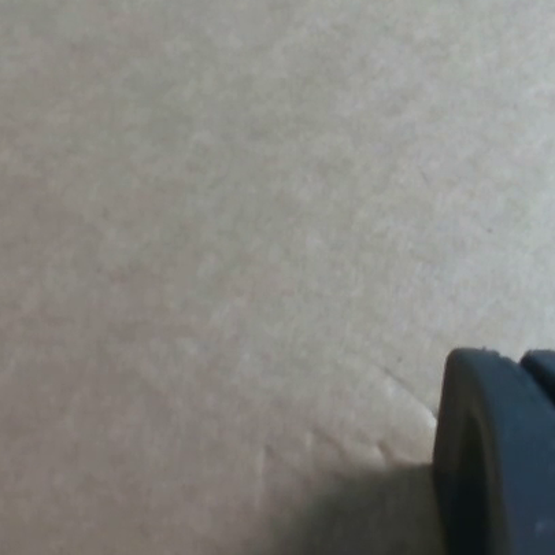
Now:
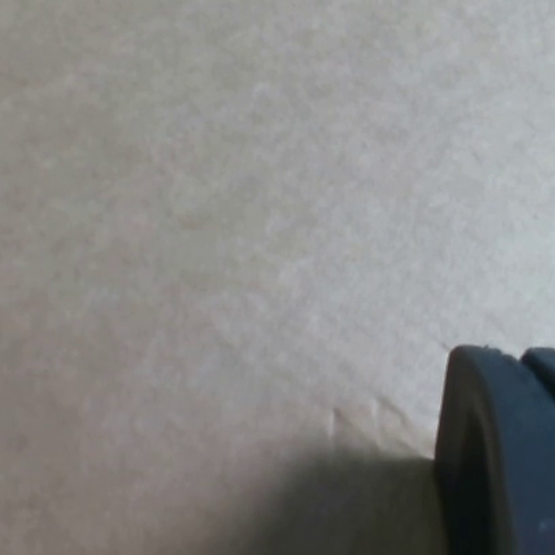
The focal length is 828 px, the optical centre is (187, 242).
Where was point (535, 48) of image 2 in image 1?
[489, 63]
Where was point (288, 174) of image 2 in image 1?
[224, 217]
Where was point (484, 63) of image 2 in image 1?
[434, 85]
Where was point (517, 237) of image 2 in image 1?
[469, 253]
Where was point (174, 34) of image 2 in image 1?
[111, 98]
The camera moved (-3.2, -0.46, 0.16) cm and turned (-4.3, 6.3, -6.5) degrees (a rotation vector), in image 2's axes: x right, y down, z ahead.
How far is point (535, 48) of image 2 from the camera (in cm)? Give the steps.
Same point in image 1: (489, 63)
Lens distortion: small
Corrected for the turn = (489, 63) rotated by (4.3, -6.3, 6.5) degrees = (415, 34)
Disparity in x = 415 − 535 = -120 px
Pixels from centre = 415 − 187 = 228 px
Depth = (focal length × move right − pixels from centre × move ahead) ÷ disparity = (828 × (-3.2) − 228 × 0.16) ÷ (-120) = (-2649.6 − 36.48) ÷ (-120) = -2686.08 ÷ (-120) = 22.4 cm
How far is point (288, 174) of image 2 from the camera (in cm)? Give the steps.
Same point in image 1: (224, 217)
Lens distortion: small
Corrected for the turn = (224, 217) rotated by (4.3, -6.3, 6.5) degrees = (139, 154)
Disparity in x = 139 − 288 = -149 px
Pixels from centre = 139 − 187 = -48 px
Depth = (focal length × move right − pixels from centre × move ahead) ÷ disparity = (828 × (-3.2) − (-48) × 0.16) ÷ (-149) = (-2649.6 − (-7.68)) ÷ (-149) = -2641.92 ÷ (-149) = 17.7 cm
